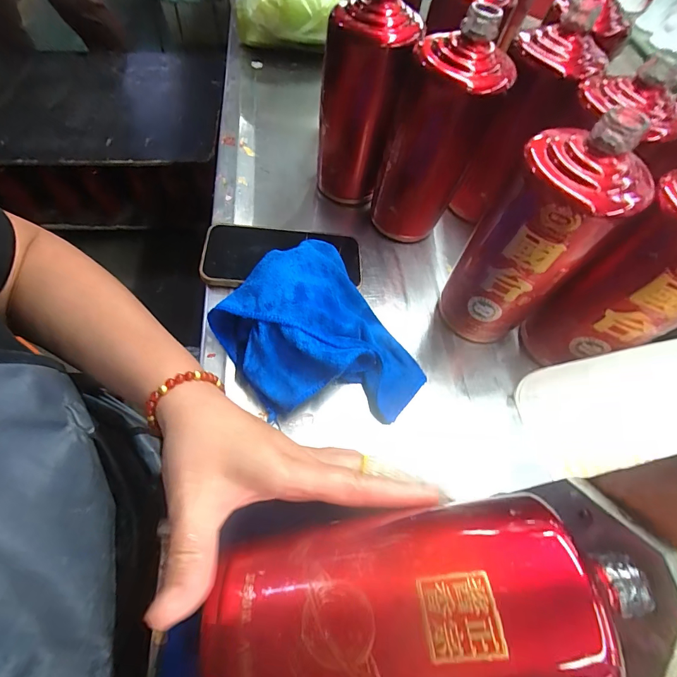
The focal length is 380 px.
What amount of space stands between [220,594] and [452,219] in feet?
1.40

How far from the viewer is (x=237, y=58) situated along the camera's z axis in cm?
54.8

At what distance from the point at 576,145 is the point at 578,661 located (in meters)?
0.27

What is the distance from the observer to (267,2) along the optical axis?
0.49 meters

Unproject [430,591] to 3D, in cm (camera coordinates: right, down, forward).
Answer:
(3.7, 10.5, 15.8)

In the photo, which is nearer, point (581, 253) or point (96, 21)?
point (581, 253)

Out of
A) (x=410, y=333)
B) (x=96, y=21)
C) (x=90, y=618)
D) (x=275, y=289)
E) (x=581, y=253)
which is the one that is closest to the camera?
(x=90, y=618)

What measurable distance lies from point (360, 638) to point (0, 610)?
0.17 metres

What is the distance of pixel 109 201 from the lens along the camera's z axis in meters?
1.01

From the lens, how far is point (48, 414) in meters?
0.21

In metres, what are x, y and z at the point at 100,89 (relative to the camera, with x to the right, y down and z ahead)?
(-0.696, -0.727, 1.071)

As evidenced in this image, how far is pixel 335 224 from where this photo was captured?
0.43 m

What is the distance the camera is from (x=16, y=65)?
1.03 metres

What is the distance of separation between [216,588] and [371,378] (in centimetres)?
19.5

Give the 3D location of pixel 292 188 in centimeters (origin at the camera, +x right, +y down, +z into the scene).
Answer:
(-5.7, -18.5, 46.5)

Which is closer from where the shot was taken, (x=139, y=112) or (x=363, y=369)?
(x=363, y=369)

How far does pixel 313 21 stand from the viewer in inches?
20.19

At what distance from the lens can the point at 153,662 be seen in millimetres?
212

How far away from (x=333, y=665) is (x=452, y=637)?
0.160 ft

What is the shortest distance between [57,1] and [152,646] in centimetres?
147.0

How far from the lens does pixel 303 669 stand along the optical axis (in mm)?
153

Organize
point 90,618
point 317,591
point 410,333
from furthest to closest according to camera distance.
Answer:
point 410,333 → point 90,618 → point 317,591

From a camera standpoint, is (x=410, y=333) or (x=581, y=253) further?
(x=410, y=333)
